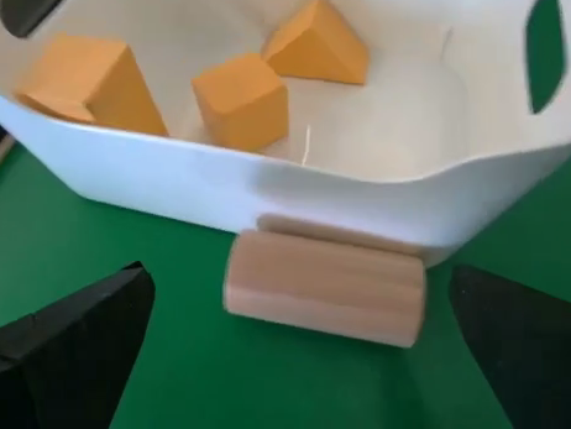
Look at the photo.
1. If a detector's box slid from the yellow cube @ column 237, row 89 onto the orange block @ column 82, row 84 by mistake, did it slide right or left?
Left
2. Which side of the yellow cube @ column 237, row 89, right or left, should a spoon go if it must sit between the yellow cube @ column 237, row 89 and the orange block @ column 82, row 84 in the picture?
Left
